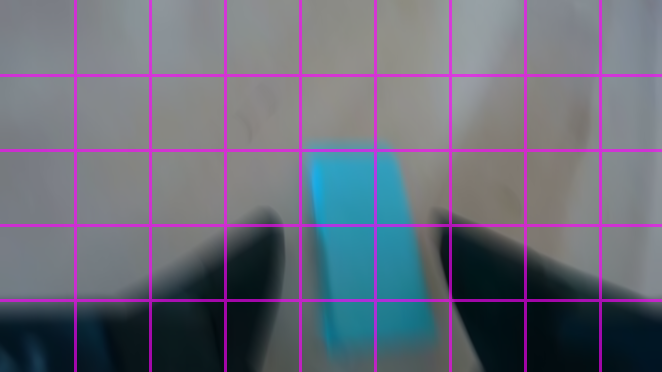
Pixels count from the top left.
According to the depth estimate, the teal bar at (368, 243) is 10.3 centimeters from the camera.
